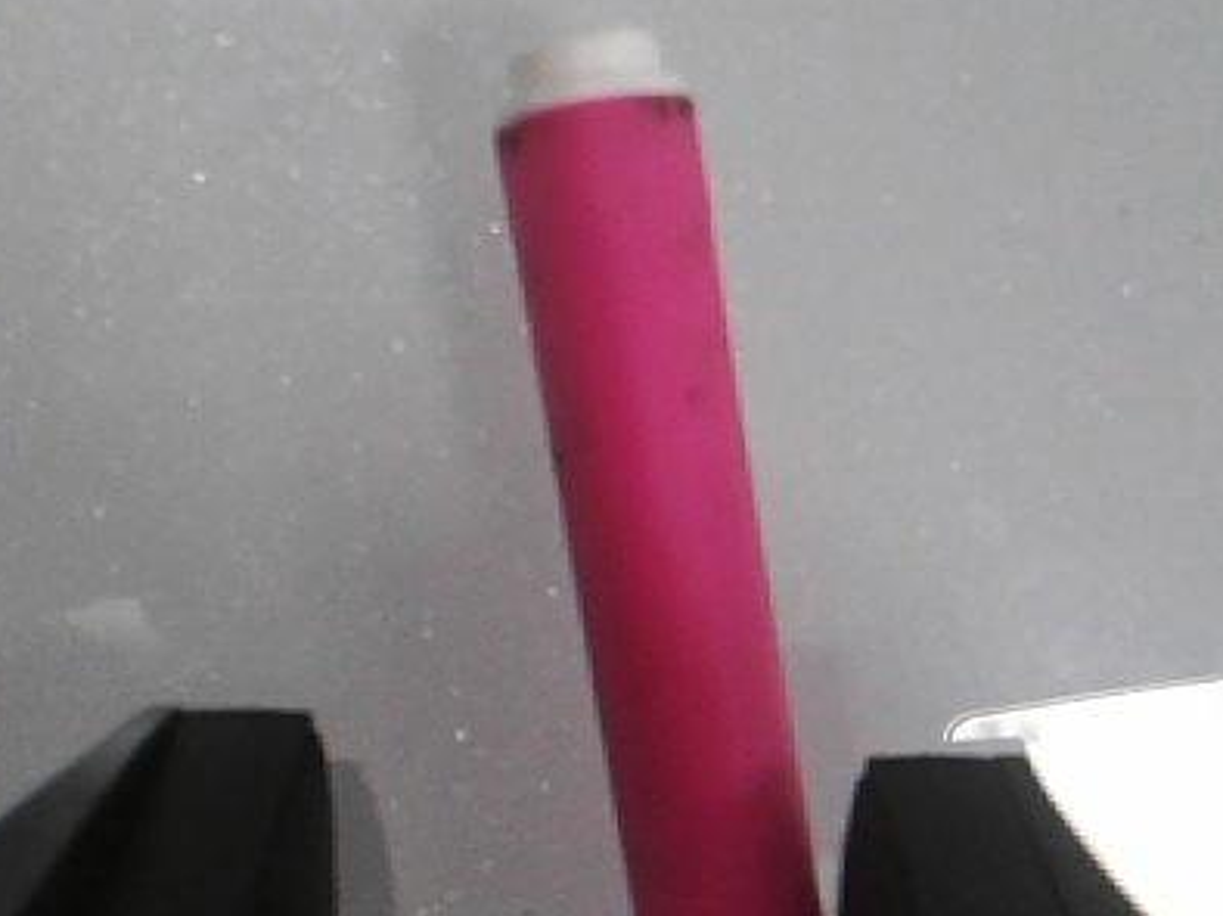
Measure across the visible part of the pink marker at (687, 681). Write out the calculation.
True size ≈ 1.4 cm
Edges: (598, 697), (781, 665)
Size in pixels = sqrt((781 - 598)^2 + (697 - 665)^2) = 186 px
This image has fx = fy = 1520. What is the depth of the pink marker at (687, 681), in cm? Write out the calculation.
Distance = focal length * true size / size in pixels = 1520 * 1.4 / 186 = 11.4 cm
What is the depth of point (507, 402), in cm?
12.6
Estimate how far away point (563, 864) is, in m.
0.129
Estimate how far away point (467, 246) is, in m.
0.125
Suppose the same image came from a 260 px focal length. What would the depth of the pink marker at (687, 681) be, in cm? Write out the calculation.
Distance = focal length * true size / size in pixels = 260 * 1.4 / 186 = 2.0 cm
